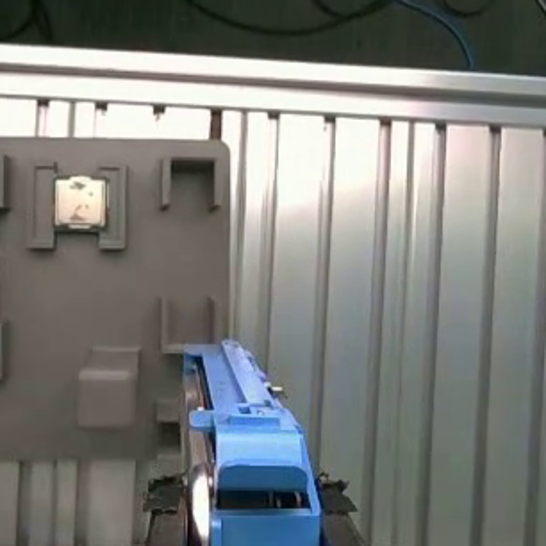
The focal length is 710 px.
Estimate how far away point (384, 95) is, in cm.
49.9
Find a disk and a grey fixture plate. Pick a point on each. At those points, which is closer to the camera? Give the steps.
Disk: pixel (250, 498), depth ≈ 13.6 cm
Grey fixture plate: pixel (77, 291), depth ≈ 47.4 cm
Compare the depths: 13.6 < 47.4
Closer to the camera: disk
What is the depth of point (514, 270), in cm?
49.7
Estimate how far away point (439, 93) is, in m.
0.50
